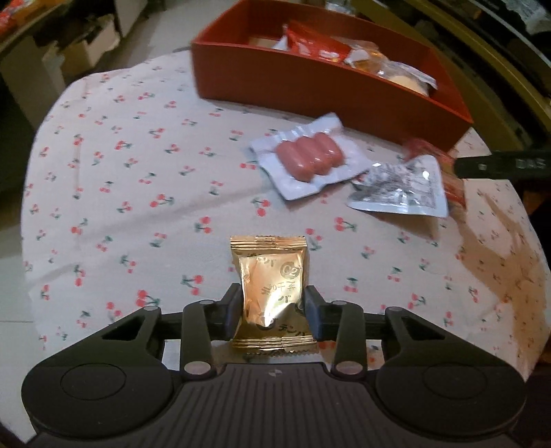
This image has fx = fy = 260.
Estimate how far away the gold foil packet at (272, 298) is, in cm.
16.3
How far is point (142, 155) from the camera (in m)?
0.200
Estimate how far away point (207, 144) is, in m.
0.212
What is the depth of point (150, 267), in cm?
16.4
